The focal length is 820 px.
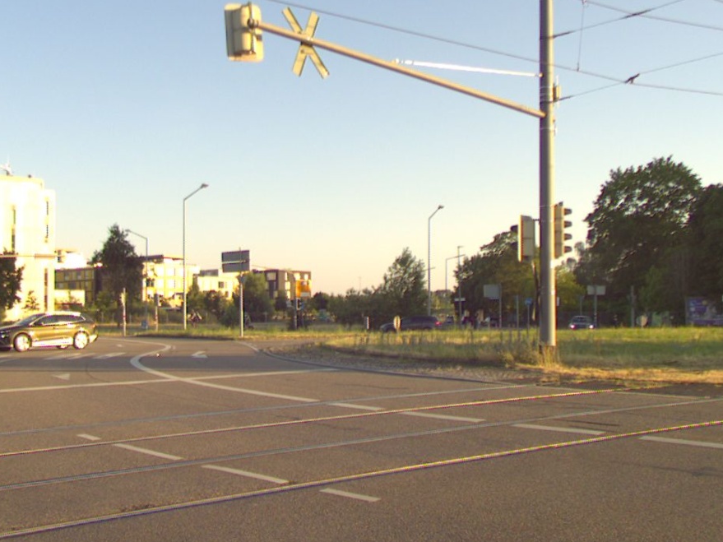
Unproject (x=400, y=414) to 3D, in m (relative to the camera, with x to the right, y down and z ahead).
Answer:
(0.51, 1.88, 11.23)

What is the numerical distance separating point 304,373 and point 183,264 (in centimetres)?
4056

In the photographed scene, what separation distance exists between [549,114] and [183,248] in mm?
42410

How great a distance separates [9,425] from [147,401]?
282 centimetres

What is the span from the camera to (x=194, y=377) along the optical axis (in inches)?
698

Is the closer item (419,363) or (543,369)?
(543,369)

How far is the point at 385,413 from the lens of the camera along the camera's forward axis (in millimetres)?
11187

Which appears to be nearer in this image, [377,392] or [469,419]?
[469,419]

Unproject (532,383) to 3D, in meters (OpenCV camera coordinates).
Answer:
(3.04, 2.00, 15.42)

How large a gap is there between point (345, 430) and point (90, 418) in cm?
363

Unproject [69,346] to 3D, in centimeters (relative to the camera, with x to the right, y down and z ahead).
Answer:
(-1241, 313, 3355)

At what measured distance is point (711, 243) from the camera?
8275 centimetres

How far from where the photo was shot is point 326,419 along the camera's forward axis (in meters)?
10.4

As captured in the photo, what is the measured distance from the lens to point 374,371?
1843 centimetres

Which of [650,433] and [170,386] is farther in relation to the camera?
[170,386]

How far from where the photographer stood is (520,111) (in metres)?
18.0

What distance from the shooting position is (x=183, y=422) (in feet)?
33.8

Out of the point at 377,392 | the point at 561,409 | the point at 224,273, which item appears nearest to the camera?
the point at 561,409

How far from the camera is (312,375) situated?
17981 mm

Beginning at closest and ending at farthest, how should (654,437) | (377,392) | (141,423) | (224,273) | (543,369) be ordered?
(654,437), (141,423), (377,392), (543,369), (224,273)

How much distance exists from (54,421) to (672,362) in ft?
47.8

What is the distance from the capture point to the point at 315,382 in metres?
16.5

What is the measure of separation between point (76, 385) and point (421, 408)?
7703mm
